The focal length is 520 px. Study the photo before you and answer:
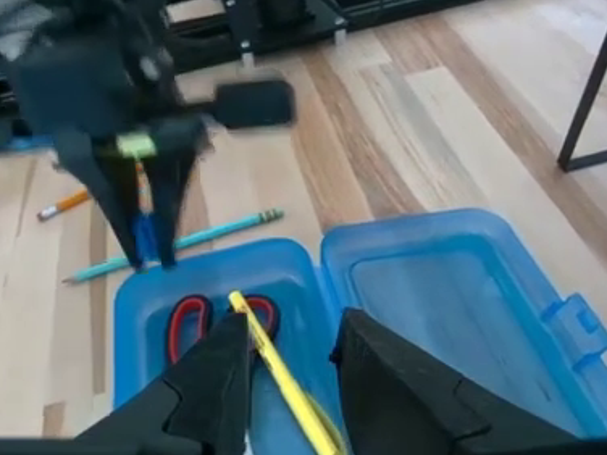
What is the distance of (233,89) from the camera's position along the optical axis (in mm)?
265

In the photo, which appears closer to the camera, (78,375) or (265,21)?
(78,375)

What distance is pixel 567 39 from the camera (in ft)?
1.877

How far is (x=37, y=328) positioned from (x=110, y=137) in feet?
0.678

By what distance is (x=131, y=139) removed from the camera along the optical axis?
0.860 feet

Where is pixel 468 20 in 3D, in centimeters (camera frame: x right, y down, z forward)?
(18.3, -23.3, 61.7)

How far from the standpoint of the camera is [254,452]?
0.306 metres

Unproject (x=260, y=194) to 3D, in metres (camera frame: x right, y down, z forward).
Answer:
(-0.039, -0.029, 0.459)

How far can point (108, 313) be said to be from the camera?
1.264 feet

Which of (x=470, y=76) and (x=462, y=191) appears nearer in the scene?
(x=462, y=191)

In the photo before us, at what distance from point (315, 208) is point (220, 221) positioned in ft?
0.266

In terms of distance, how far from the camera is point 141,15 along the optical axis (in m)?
0.262

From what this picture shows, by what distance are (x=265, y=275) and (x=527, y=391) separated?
0.184 meters

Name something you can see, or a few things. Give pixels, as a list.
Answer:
- teal pencil (183, 242)

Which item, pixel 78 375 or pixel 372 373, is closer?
pixel 372 373

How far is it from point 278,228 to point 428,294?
12.9 centimetres

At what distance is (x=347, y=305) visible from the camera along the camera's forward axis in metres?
0.364

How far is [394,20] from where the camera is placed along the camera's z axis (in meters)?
0.632
